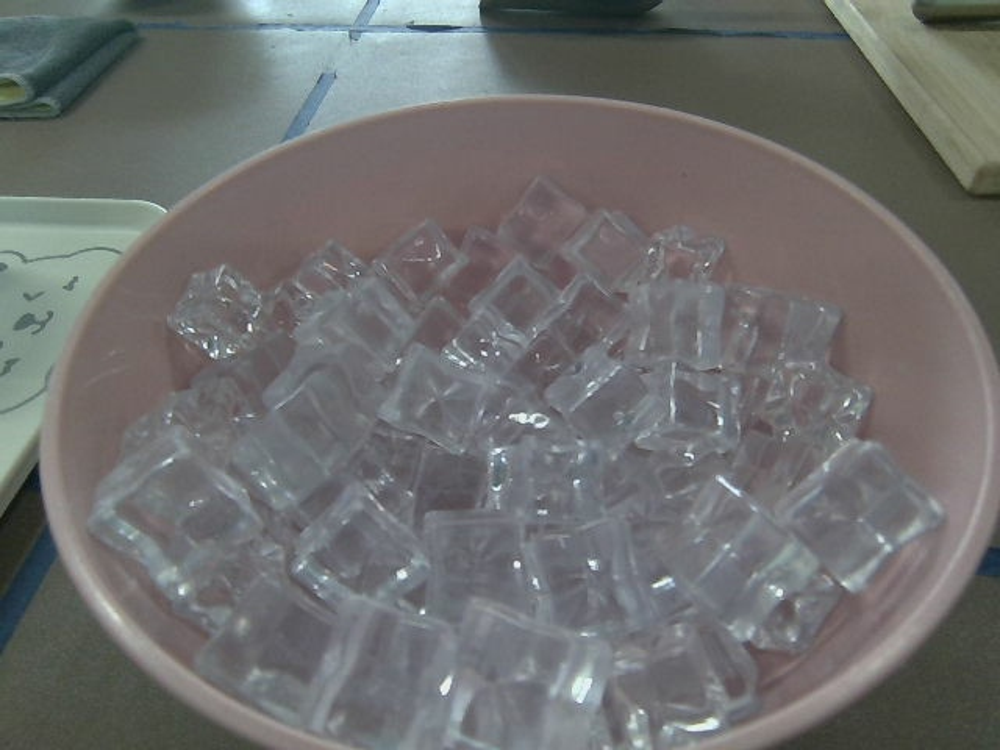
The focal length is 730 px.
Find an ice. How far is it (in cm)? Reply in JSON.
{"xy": [860, 507], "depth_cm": 14.5}
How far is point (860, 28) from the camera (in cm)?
46.6
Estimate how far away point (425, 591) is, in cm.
15.9
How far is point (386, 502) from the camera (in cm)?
18.4
